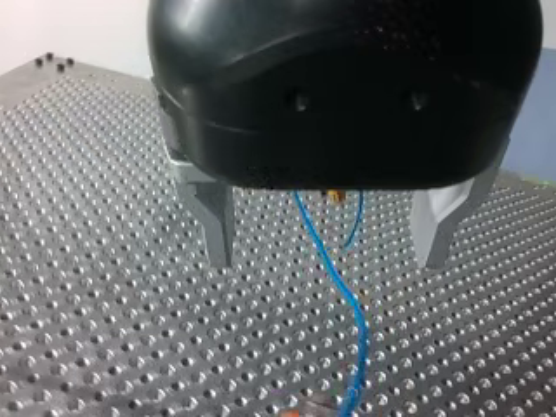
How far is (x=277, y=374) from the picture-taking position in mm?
349

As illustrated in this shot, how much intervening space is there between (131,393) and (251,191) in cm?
27.7

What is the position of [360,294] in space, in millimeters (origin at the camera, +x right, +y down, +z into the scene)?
(70, 73, 443)

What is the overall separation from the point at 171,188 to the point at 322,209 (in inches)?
6.18

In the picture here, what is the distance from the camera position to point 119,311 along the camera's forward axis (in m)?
0.368

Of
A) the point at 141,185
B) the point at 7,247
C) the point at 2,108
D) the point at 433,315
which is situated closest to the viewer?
the point at 7,247

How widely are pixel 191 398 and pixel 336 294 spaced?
0.160 meters

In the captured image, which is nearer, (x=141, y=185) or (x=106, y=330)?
(x=106, y=330)

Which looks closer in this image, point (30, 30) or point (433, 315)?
point (433, 315)

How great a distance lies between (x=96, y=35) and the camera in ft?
3.441

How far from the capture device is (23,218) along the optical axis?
43.4cm

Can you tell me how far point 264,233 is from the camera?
49.1 cm

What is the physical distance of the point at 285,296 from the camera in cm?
42.0

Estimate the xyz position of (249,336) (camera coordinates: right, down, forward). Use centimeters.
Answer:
(-2.0, 9.1, 37.3)

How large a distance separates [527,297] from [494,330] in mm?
76

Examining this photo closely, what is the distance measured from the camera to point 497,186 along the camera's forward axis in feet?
2.331

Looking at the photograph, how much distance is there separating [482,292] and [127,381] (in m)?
0.326

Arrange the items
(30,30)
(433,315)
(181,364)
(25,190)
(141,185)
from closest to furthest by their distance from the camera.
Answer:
(181,364) → (433,315) → (25,190) → (141,185) → (30,30)

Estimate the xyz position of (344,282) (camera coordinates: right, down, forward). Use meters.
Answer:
(0.058, 0.064, 0.453)

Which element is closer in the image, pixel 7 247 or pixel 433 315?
pixel 7 247

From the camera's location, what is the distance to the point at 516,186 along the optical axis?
0.724m

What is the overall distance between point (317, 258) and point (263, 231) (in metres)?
0.057

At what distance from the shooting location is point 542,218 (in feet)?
2.146
